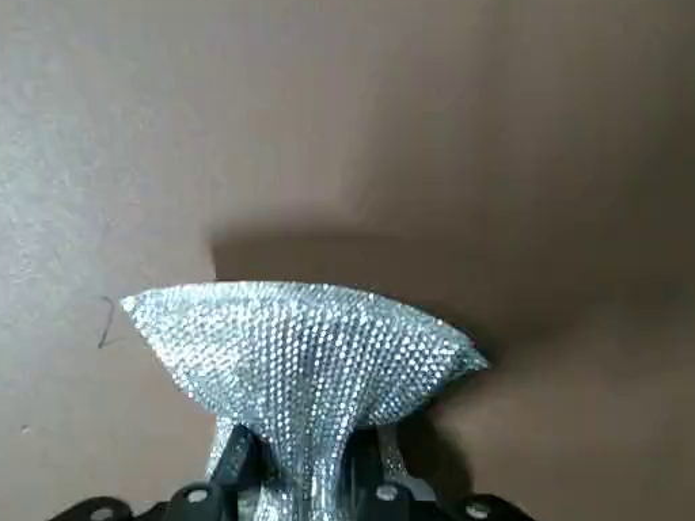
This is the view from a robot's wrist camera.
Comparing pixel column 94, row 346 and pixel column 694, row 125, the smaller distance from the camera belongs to pixel column 694, row 125.
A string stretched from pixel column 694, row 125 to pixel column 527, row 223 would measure 4.4 cm.
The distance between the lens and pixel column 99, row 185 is 14.0 cm.
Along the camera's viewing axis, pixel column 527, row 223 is 14.0 cm out.
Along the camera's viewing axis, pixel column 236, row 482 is 12.1 cm out.
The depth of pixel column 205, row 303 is 13.1 cm.
